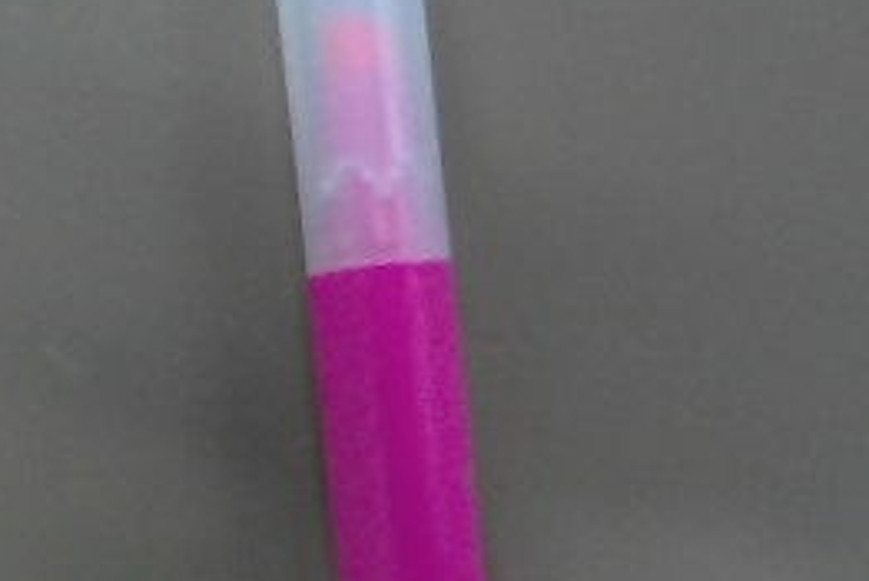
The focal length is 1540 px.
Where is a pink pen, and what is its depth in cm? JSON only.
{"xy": [389, 373], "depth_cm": 16.1}
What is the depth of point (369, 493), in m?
0.162
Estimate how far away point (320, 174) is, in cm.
16.3
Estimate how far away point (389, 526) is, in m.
0.162
